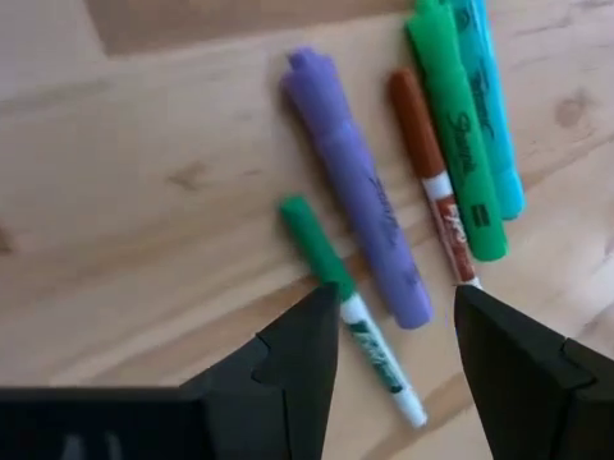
Is the green marker at column 457, row 128 located on the left relative to the gripper in this image? Answer yes or no.
No
In the end effector frame, what up/down move lines me up with the purple marker at column 357, row 203? Tell me briefly.
Move 1.2 centimetres up.
Fingertips: closer than 6 centimetres to the thin brown-capped marker at column 430, row 173? Answer yes or no.
No
Does the purple marker at column 357, row 203 appear on the right-hand side relative to the gripper? Answer yes or no.
No
Using the camera on the wrist, should the hand be nudged up or down to point right at the green marker at column 457, row 128? Tell me briefly.
Head up to aim at the green marker at column 457, row 128.
If the end effector travels 20 centimetres straight along where it's pointed, does it stop short of the green marker at column 457, row 128? Answer yes or no.
No
